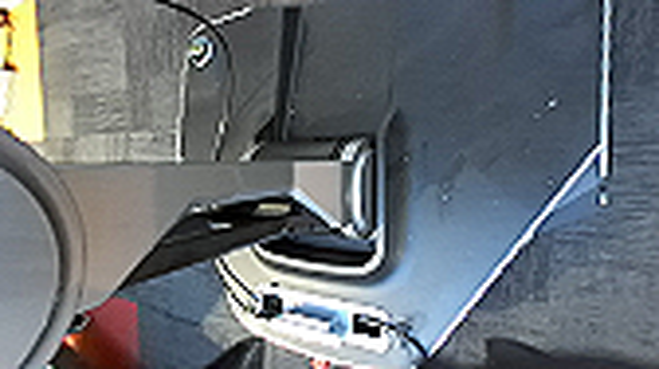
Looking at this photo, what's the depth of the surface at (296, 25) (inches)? Around 23.9 in
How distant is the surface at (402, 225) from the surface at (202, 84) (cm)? Around 47.8 cm
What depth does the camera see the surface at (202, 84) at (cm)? Around 68.1 cm
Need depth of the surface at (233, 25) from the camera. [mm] Around 635 mm
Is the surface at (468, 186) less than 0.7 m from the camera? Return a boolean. True
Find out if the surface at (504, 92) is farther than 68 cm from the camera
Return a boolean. False
